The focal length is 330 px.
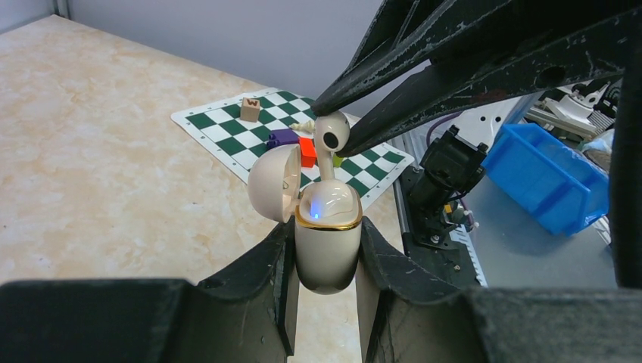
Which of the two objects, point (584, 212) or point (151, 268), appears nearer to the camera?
point (151, 268)

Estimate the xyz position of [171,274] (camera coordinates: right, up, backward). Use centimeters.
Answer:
(-16.4, -9.8, -34.5)

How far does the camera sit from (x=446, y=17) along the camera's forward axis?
0.351 ft

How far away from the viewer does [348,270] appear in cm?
10.7

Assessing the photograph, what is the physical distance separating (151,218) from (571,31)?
0.410m

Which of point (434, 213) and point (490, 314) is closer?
point (490, 314)

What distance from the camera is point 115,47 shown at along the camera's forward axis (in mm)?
624

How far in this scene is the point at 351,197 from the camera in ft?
0.361

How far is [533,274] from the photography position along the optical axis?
543 millimetres

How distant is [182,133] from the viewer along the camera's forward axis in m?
0.510

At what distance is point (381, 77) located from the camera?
0.384 feet

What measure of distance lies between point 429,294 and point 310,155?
483mm

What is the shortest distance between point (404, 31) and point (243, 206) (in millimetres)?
360

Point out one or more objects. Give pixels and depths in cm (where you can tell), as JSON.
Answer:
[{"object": "purple block", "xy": [282, 137], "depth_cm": 53.8}, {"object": "table", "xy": [91, 150], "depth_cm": 42.6}, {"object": "case", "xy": [328, 250], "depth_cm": 10.1}, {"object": "red block", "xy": [306, 150]}, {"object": "blue bin", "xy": [549, 174], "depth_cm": 63.2}, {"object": "wooden block", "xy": [250, 109], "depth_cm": 57.8}]

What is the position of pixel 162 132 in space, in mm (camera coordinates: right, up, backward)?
(-250, 74, -496)

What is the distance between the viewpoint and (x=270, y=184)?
115mm

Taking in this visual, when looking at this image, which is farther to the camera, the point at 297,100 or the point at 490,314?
the point at 297,100

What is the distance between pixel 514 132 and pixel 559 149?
0.146 metres
